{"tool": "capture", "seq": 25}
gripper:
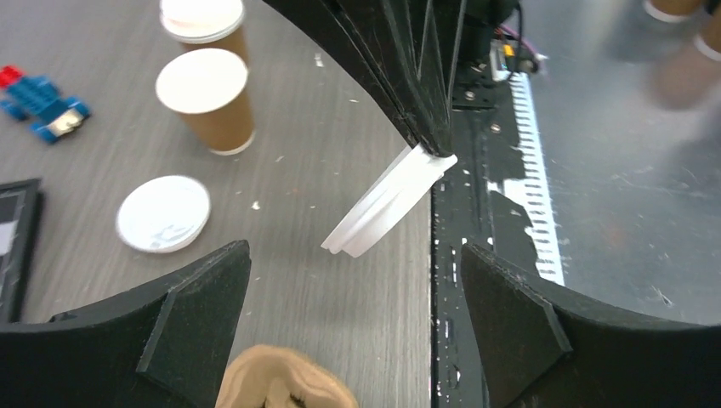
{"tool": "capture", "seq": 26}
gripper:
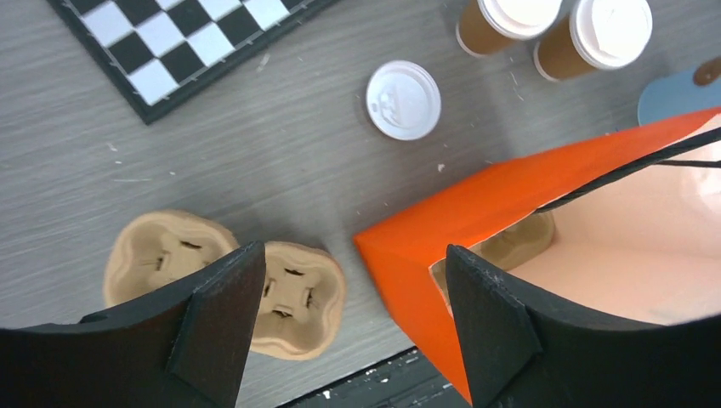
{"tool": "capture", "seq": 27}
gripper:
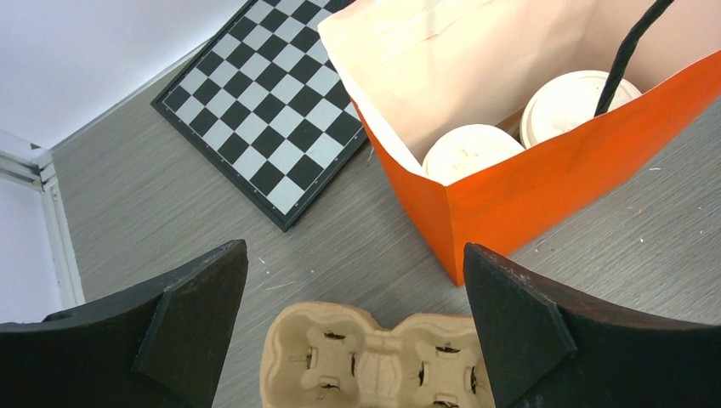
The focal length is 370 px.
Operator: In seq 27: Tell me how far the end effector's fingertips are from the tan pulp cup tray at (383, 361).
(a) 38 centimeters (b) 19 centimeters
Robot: b
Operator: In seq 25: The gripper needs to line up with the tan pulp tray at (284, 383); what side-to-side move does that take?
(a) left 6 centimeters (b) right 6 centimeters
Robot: a
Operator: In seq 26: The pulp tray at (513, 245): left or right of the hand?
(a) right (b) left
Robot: a
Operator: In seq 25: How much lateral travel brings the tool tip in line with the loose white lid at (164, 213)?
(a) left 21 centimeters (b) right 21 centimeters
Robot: a
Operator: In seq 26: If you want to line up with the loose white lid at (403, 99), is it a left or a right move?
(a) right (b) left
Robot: a
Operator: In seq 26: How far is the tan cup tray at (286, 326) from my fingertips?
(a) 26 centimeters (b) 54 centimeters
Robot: a
